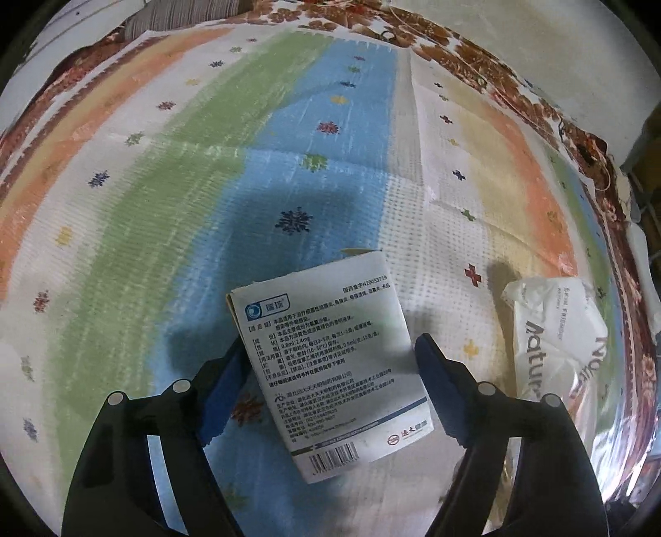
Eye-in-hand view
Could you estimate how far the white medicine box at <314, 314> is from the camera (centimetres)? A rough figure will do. 10 cm.
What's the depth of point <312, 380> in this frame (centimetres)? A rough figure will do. 10 cm.
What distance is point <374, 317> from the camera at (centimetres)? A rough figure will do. 11 cm.
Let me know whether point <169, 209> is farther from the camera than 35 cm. No.
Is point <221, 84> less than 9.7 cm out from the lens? No.
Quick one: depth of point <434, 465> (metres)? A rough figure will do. 0.12 m.
